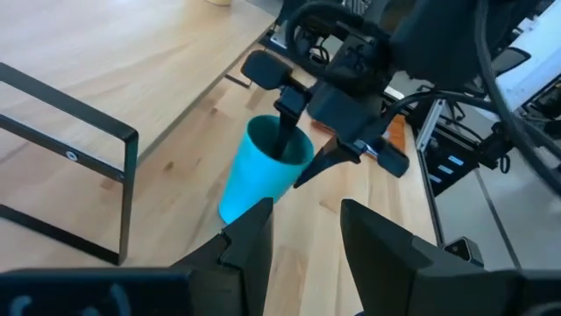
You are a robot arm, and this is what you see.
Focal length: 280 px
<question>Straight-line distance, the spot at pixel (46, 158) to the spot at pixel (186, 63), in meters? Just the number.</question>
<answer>0.194</answer>
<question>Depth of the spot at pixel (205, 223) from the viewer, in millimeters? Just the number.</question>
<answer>341</answer>
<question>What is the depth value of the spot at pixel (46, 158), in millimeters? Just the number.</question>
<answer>314</answer>
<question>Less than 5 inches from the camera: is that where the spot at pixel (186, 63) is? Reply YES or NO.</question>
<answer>NO.</answer>
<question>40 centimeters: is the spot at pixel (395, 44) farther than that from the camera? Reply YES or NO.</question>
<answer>NO.</answer>
